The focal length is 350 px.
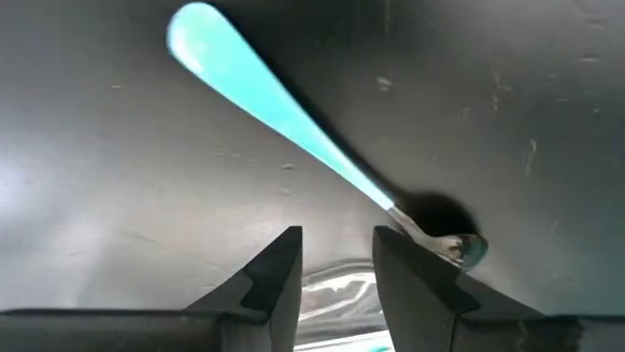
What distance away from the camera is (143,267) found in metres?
0.153

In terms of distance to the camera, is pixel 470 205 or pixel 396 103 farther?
pixel 470 205

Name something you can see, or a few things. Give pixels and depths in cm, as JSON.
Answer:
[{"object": "teal-handled spoon", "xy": [279, 103], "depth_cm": 11.3}]

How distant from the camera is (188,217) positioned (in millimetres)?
139

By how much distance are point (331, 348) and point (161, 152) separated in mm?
157

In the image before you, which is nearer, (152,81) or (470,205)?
(152,81)

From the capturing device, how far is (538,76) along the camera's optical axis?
116 millimetres

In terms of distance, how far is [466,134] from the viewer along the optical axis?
12.7 centimetres

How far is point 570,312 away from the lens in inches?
8.86

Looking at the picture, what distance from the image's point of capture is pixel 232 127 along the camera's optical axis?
117mm

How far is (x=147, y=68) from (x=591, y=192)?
184mm

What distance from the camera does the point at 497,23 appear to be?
0.340 ft

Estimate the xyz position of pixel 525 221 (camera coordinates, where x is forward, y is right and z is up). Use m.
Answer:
(0.162, 0.098, -0.021)

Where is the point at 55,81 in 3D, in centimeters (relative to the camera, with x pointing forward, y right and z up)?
(10.1, -7.7, 2.8)

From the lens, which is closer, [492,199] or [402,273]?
[402,273]

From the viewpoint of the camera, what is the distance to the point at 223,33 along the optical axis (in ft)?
0.323

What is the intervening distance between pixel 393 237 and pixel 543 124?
0.079m

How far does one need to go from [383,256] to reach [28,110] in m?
0.117
